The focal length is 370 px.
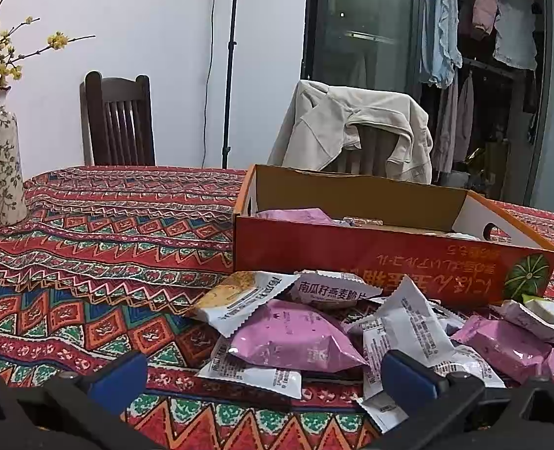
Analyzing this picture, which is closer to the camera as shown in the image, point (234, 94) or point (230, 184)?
point (230, 184)

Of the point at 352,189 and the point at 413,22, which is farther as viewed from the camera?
the point at 413,22

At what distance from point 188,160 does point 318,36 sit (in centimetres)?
104.1

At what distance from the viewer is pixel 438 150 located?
3.171m

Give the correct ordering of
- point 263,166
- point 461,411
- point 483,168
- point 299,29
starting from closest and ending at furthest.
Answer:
1. point 461,411
2. point 263,166
3. point 299,29
4. point 483,168

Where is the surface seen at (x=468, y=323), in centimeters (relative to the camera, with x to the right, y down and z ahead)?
(16.0, 7.8, 26.7)

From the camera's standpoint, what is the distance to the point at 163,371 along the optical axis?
0.704 feet

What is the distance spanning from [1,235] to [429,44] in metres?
2.831

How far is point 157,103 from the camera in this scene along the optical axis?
51.83 inches

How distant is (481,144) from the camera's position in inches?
138.26

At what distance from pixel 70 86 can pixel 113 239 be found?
0.582 metres

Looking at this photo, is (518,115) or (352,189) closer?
(352,189)

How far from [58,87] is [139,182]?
0.344 m

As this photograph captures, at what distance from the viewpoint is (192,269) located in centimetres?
34.9

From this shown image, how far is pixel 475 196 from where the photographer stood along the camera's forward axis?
1.594ft

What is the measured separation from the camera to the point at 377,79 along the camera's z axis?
2.075 m

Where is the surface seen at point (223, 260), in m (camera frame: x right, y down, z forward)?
(-0.055, 0.036, 0.374)

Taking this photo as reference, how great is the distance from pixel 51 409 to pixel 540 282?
407 millimetres

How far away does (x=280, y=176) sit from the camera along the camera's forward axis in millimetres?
505

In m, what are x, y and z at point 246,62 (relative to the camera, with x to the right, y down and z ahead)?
(-0.154, -0.867, 1.816)

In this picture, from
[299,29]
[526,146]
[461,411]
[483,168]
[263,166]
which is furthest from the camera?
[483,168]

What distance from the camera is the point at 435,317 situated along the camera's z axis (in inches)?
8.64

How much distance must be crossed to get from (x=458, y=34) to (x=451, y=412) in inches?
129.44
